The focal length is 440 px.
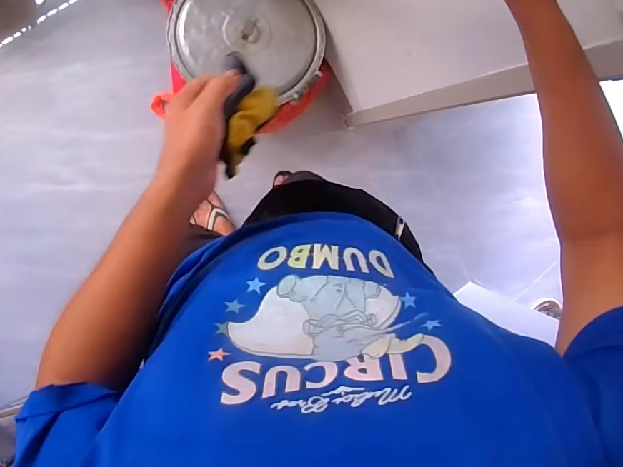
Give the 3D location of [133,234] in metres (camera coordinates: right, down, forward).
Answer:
(-0.158, 0.003, 0.370)

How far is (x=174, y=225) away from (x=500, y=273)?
5.613ft

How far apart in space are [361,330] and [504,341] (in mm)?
109

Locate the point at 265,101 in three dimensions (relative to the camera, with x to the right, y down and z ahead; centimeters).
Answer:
(-5.0, -14.9, 48.0)

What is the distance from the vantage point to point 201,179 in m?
0.39

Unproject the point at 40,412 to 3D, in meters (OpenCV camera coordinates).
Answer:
(-0.209, 0.157, 0.289)

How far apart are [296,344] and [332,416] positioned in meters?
0.09

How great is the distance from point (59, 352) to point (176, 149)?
0.728 feet

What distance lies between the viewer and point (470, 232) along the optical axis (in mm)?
1679

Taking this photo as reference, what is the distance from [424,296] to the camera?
36.4 cm

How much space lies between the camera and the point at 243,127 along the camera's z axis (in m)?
0.44

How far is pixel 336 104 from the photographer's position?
4.668 ft

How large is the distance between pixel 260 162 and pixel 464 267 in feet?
3.06

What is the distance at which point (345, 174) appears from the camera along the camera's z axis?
146.2 centimetres

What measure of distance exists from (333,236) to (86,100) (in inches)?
44.67

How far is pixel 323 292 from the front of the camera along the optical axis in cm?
35.4

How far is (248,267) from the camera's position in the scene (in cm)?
39.6

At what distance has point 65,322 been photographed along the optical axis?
35.8 cm
